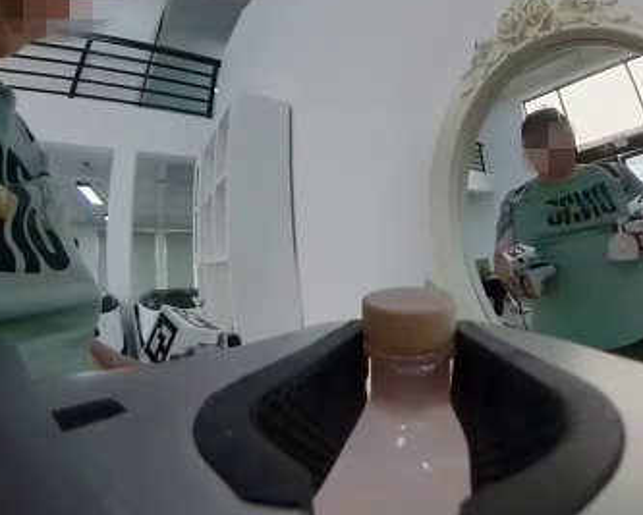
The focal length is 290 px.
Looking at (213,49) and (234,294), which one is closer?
(234,294)

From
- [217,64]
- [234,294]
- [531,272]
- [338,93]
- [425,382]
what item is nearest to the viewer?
[425,382]

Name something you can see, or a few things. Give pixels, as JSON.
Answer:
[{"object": "small bottle", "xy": [396, 469]}]

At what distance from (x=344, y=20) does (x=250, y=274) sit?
93.4cm

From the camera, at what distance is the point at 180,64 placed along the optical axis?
114.13 inches

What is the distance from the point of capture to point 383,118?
0.646 m

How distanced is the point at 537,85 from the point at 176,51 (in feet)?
12.529

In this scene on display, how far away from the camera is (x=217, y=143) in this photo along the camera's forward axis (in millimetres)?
1240

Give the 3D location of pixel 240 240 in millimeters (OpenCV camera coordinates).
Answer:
(-283, -55, 1053)

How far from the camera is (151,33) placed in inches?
113.57

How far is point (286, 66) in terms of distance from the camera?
3.987ft

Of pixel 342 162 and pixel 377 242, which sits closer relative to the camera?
pixel 377 242

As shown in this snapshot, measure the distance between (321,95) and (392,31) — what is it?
1.247 feet

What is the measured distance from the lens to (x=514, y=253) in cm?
43.2

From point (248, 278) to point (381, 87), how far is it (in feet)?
2.494

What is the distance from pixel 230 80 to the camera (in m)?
2.345

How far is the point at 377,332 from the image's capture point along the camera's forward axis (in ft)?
0.354

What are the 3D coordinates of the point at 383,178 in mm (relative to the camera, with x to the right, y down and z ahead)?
(143, -187, 668)
